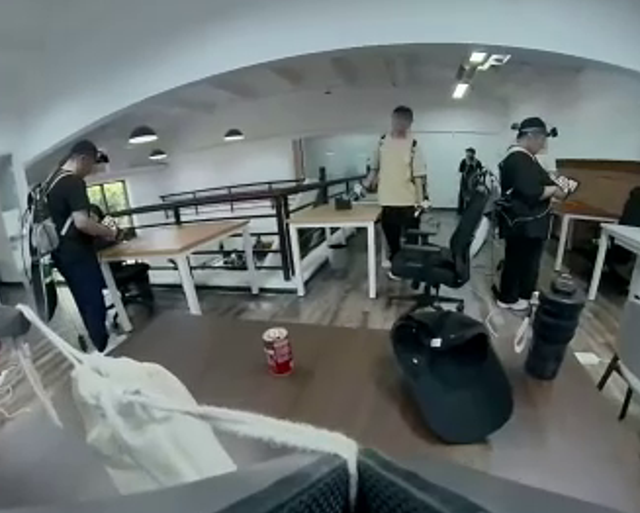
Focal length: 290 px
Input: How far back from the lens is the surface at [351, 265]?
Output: 352.3 centimetres
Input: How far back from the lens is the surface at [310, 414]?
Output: 46.6 centimetres
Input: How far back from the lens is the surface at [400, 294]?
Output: 260.7 centimetres
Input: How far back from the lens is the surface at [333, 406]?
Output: 48.0 centimetres
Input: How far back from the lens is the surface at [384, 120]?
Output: 496.0 centimetres
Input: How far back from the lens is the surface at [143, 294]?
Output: 289.1 centimetres
